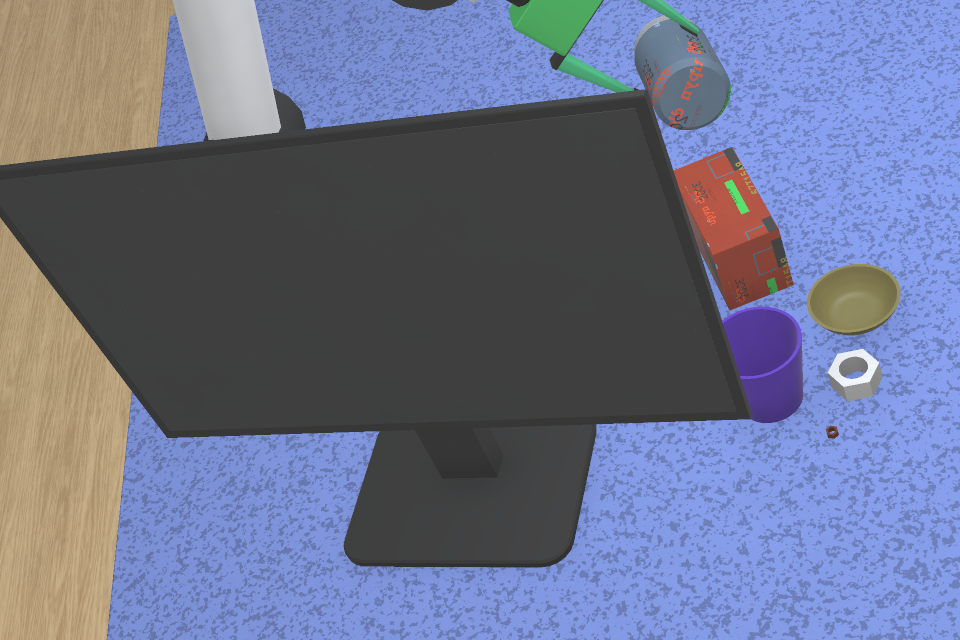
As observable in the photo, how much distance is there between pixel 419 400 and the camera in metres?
1.308

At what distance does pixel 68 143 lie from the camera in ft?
12.165

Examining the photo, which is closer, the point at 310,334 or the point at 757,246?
the point at 310,334

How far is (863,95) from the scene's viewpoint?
1588 millimetres

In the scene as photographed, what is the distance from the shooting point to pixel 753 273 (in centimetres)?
142.1

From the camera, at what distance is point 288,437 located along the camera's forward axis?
152.7 cm

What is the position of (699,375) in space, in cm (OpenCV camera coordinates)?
(17.2, 4.4, 120.2)

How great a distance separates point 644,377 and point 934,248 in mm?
368

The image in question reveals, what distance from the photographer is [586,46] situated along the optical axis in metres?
1.802

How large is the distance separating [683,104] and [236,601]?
0.630 metres

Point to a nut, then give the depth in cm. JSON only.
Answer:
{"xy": [852, 365], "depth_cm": 134.4}

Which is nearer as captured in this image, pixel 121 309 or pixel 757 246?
pixel 121 309

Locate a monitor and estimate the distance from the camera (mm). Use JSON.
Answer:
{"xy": [402, 304], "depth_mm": 1214}

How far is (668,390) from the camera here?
122.5 centimetres

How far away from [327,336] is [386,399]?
87 millimetres

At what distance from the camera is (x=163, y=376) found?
1364mm

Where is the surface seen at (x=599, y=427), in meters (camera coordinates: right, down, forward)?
(0.109, 0.098, 1.403)

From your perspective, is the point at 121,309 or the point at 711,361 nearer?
the point at 711,361

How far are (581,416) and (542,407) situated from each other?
0.109 ft
